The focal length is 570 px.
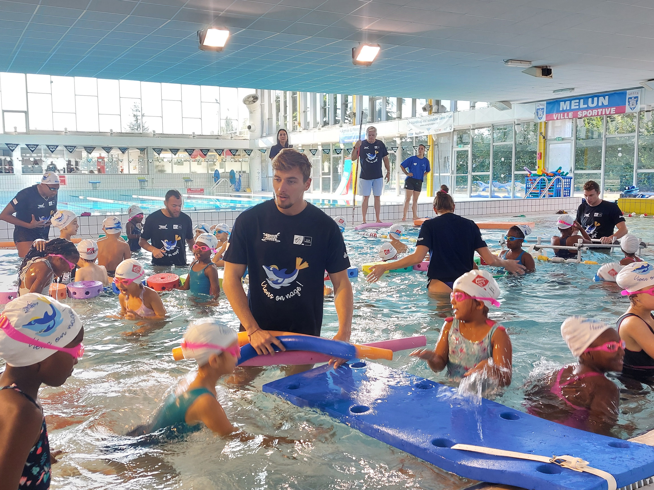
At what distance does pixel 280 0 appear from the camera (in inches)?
310

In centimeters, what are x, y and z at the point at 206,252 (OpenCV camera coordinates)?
(-130, 8, 612)

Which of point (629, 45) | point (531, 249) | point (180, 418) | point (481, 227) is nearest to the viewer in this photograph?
point (180, 418)

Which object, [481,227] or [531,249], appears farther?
[481,227]

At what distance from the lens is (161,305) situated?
534 centimetres

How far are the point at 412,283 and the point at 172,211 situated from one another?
3.30 meters

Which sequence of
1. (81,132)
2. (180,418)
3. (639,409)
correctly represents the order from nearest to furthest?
(180,418) < (639,409) < (81,132)

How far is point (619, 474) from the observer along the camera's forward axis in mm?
2082

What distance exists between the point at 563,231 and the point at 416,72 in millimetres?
6230

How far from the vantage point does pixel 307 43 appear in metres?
10.3

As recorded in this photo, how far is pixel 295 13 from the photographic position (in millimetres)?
8461

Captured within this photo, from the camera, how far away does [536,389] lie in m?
3.59

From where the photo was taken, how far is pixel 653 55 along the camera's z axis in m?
11.9

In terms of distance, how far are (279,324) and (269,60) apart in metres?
9.63

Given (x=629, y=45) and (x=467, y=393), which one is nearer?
(x=467, y=393)

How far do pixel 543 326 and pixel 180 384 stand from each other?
12.3 feet

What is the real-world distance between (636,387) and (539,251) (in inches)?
226

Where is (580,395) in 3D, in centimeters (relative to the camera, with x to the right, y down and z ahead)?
(141, 84, 316)

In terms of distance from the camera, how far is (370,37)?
1003 centimetres

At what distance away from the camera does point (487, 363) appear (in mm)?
3287

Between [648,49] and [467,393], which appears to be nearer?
[467,393]

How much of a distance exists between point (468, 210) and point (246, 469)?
15248 millimetres

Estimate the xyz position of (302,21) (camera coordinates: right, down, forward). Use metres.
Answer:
(-0.39, -3.52, 8.93)
